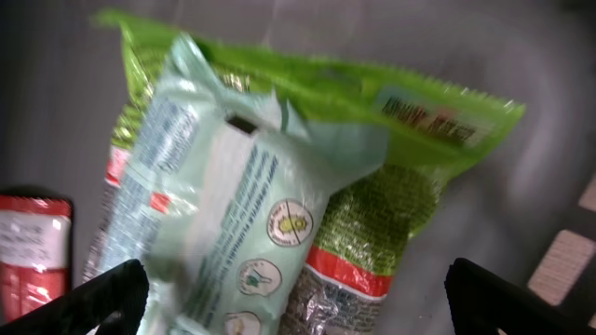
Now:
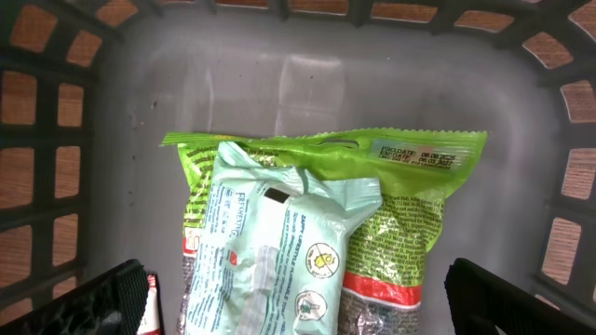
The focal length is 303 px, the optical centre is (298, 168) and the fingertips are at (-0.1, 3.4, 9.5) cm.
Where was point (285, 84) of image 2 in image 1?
out of view
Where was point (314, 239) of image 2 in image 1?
[285, 193]
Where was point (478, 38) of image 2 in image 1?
out of view
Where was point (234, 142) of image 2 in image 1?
[194, 43]
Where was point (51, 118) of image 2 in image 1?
out of view
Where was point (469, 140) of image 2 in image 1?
[500, 113]
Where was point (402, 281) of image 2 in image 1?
[374, 267]
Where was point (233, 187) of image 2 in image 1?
[181, 104]
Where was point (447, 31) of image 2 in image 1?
out of view
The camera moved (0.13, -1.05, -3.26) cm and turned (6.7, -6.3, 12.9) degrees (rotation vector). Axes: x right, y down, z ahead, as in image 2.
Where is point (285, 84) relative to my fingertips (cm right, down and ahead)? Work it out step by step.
Match in image 1: out of view, so can't triangulate
Depth ≈ 15.8 cm
Right of the camera = (x - centre x) * depth / focal length = (285 - 298) * 15.8 / 303 = -0.7 cm
Down from the camera = (y - centre y) * depth / focal length = (84 - 168) * 15.8 / 303 = -4.4 cm
From the fingertips = (right, down, depth) - fingertips = (-0.7, -4.4, 15.8) - (-0.1, 3.4, 9.5) = (-0.6, -7.8, 6.3) cm
If I closed now, would that point be between the fingertips? no
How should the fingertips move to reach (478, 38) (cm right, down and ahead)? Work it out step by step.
Match in image 1: out of view, so can't triangulate
Depth ≈ 13.2 cm
Right of the camera = (x - centre x) * depth / focal length = (478 - 298) * 13.2 / 303 = 7.8 cm
Down from the camera = (y - centre y) * depth / focal length = (38 - 168) * 13.2 / 303 = -5.7 cm
From the fingertips = (right, down, depth) - fingertips = (7.8, -5.7, 13.2) - (-0.1, 3.4, 9.5) = (7.9, -9.1, 3.7) cm
If I closed now, would that point be between the fingertips? no
